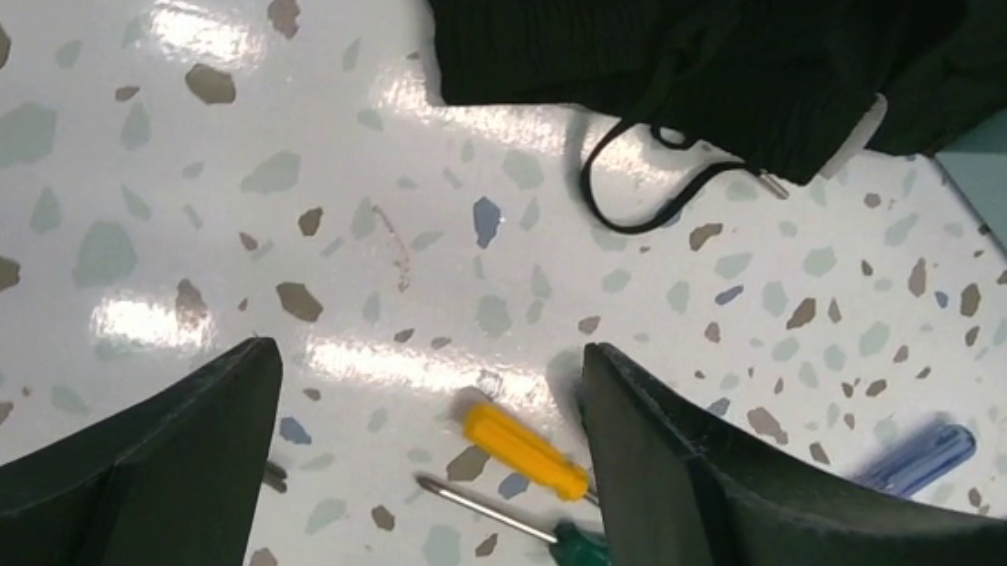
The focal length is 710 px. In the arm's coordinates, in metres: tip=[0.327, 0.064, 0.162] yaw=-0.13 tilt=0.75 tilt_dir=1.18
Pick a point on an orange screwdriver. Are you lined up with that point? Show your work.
Orange screwdriver: at (527, 450)
Spot straight below the gripper: (357, 249)
Offset right in the picture ≈ 0.072 m
Offset up in the picture ≈ -0.088 m
Picture right, in the arm's axes = (cos(yaw), sin(yaw)) = (cos(-0.13), sin(-0.13)) = (0.992, -0.130)
Picture up, in the arm's axes = (-sin(yaw), cos(yaw)) = (0.130, 0.992)
Move = offset right · picture right + offset up · picture up = 0.072 · (0.992, -0.130) + (-0.088) · (0.130, 0.992) = (0.060, -0.097) m
Goal = tip + move = (0.327, 0.064) + (0.060, -0.097) = (0.387, -0.033) m
Distance to move = √(0.060² + (-0.097)²) = 0.114 m
Lined up (within 0.02 m)? 0.114 ≥ 0.02, so no
